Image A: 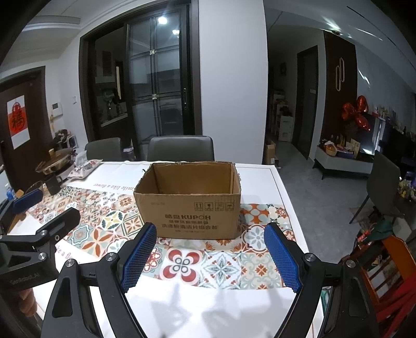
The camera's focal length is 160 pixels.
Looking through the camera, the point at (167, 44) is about 1.109 m away.
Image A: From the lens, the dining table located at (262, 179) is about 0.633 m away.
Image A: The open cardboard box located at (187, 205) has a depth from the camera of 0.321 m.
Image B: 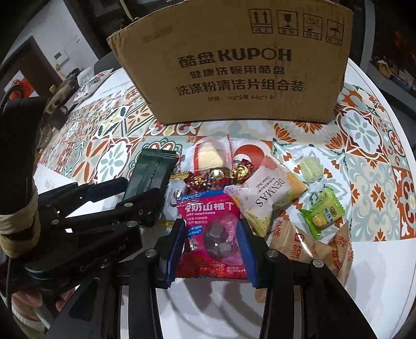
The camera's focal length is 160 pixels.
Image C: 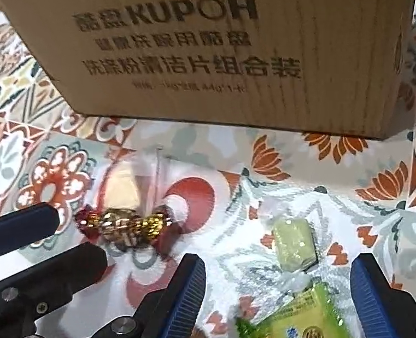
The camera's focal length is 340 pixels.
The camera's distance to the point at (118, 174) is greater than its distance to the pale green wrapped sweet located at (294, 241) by 0.049 m.
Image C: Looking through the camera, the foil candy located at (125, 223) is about 0.179 m away.
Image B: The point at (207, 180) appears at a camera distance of 0.147 m.
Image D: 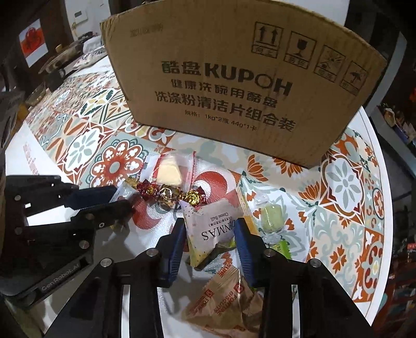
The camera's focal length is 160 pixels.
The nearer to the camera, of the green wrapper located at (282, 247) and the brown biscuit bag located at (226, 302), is the brown biscuit bag.
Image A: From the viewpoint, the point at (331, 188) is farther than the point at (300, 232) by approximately 1.348 m.
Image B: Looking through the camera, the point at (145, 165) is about 0.172 m away.
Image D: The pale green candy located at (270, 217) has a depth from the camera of 0.135 m.
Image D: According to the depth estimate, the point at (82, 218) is 0.087 m from the camera.
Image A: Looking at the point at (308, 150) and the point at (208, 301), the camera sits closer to the point at (208, 301).
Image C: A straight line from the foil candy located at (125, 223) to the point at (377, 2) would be 0.159 m long.
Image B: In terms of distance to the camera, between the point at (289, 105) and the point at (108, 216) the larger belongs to the point at (289, 105).
